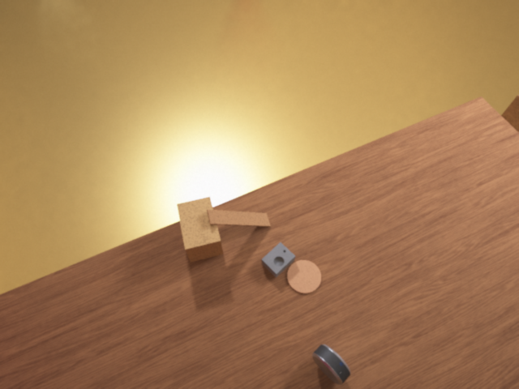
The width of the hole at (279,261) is 2.7 cm.
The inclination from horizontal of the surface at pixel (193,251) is 89°.
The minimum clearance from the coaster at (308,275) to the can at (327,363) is 13.2 cm.
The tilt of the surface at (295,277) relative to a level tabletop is 0°.
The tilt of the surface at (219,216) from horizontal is 32°.
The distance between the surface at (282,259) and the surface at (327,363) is 27.2 cm.
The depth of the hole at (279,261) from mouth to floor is 0.8 cm.
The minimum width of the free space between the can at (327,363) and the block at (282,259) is 19.2 cm.
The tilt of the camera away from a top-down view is 30°.
